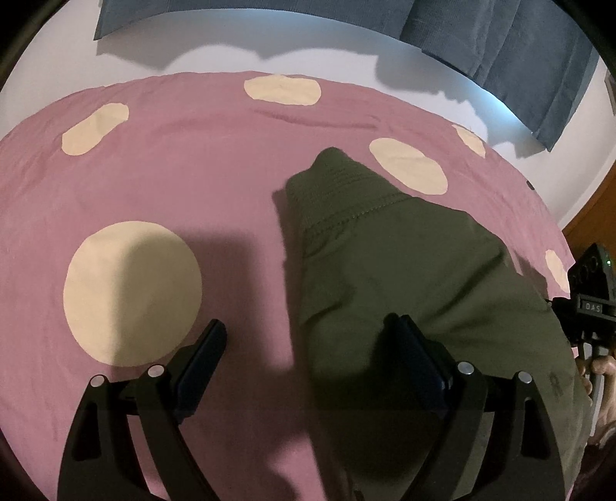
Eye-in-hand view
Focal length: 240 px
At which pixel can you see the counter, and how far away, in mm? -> I don't see any counter in this image.
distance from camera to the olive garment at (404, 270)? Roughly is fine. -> 124mm
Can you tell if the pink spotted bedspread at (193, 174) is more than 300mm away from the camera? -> no
